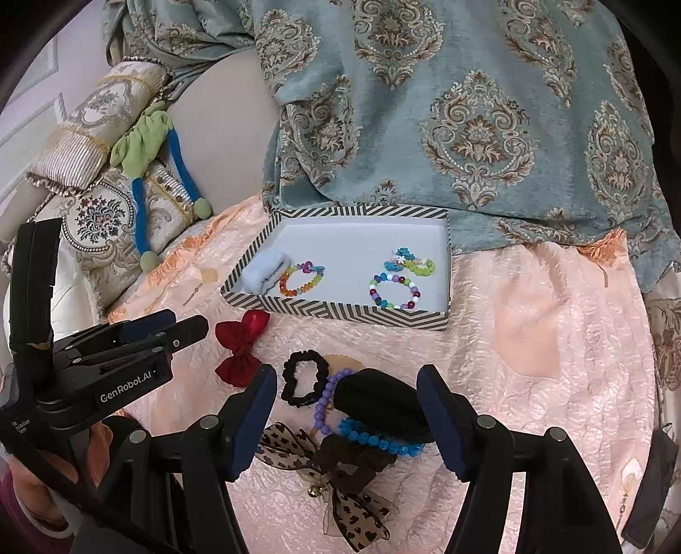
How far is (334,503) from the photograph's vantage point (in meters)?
0.166

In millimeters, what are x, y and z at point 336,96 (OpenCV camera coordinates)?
(-13, -429, 426)

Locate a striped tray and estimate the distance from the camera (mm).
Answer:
(341,313), 326 mm

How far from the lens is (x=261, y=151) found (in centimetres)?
59.1

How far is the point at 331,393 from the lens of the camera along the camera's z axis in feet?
0.875

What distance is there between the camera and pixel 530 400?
0.205 metres

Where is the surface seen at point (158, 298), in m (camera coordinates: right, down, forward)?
(-0.401, -0.008, 0.470)

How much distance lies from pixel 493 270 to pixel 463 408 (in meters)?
0.328

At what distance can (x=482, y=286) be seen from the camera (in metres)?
0.307

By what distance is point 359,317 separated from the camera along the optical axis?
32.1cm

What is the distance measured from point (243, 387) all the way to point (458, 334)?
25.8cm

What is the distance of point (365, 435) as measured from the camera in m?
0.204

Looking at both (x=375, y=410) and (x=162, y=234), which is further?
(x=162, y=234)

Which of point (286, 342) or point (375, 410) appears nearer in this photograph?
point (375, 410)

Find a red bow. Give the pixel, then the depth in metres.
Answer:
(241, 345), 0.311 metres

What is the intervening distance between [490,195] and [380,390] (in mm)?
382

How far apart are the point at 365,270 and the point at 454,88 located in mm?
378

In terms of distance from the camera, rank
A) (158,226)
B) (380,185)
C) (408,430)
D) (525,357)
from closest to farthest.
(408,430) → (525,357) → (380,185) → (158,226)

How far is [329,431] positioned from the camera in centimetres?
23.4
